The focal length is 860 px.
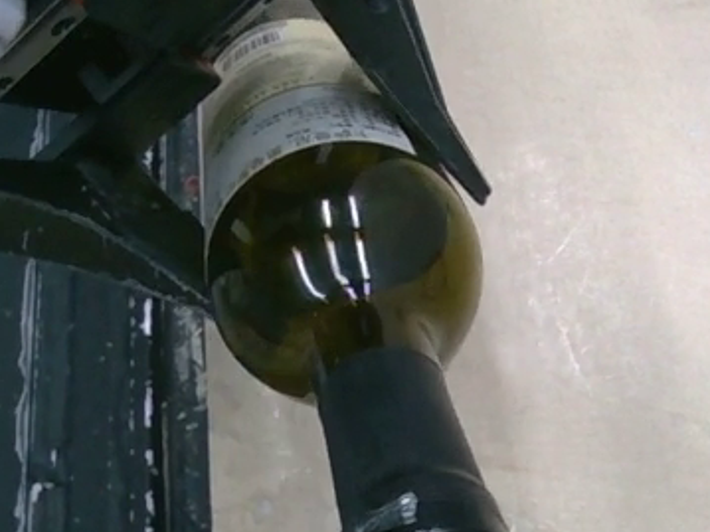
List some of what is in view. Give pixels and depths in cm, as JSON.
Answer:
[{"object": "bottle", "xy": [353, 271], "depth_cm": 20.1}]

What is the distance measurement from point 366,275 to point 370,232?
0.45 inches

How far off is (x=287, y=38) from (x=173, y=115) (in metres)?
0.045

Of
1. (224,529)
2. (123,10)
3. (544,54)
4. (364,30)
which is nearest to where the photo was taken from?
(123,10)

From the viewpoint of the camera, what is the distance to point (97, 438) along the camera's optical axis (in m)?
0.403

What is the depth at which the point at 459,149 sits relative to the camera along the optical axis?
0.821 feet

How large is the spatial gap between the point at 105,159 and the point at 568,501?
21.7 cm

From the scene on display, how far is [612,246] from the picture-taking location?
0.377 metres

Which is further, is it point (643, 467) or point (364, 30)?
point (643, 467)

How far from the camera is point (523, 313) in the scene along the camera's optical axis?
1.233 ft

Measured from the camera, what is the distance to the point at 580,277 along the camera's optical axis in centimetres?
37.5

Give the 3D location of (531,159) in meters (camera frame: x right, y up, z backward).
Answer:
(0.084, 0.050, -0.406)

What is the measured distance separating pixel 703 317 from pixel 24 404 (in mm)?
314

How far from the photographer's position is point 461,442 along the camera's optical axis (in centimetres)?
16.2

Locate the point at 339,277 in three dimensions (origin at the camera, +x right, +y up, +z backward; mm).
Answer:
(-3, -3, -201)

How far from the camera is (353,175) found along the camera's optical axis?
0.706 ft

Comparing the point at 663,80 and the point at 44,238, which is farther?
the point at 663,80

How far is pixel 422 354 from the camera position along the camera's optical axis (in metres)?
0.184
